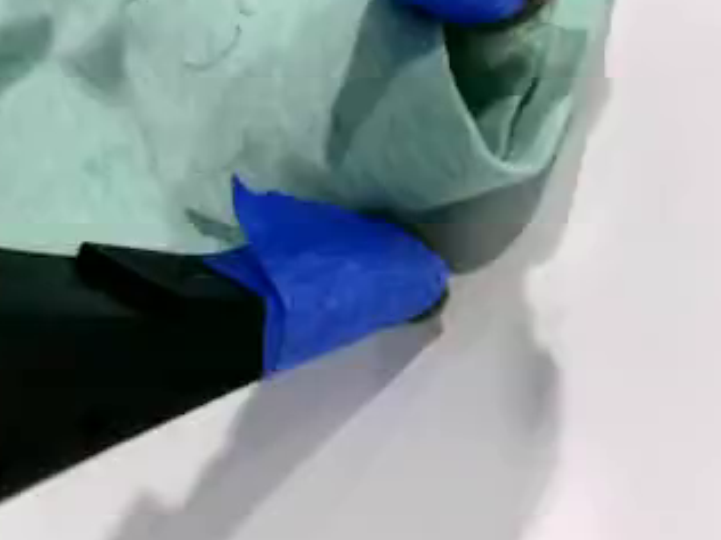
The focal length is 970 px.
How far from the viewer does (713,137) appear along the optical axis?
0.13 metres

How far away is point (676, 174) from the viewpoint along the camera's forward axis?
131 millimetres

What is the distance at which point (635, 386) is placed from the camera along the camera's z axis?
0.13 m

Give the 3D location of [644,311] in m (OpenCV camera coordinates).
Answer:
(0.038, 0.006, 0.128)

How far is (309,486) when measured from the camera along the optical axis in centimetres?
15.6

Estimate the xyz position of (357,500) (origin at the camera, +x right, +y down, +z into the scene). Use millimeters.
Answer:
(0, 38, 150)

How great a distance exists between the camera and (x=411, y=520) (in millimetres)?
143

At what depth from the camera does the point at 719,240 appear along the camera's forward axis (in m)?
0.12

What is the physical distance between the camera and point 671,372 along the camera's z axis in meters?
0.12

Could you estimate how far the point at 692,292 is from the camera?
0.12m

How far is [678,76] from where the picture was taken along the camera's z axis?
135 mm

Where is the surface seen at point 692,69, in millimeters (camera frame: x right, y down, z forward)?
(47, -32, 134)
